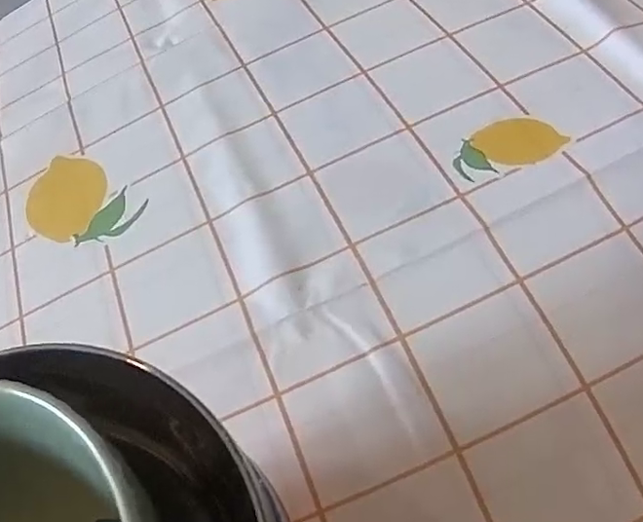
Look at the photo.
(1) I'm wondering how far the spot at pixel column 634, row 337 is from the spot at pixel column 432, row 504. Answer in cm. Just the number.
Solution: 8.7
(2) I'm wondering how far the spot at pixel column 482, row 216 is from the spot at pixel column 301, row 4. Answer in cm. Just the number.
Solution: 18.0
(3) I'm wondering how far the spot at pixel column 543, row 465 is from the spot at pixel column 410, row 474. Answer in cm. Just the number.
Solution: 4.2
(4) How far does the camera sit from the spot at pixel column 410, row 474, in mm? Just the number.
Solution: 217
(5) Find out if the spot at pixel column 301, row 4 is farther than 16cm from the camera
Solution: yes
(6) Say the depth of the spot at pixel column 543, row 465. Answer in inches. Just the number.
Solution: 8.2
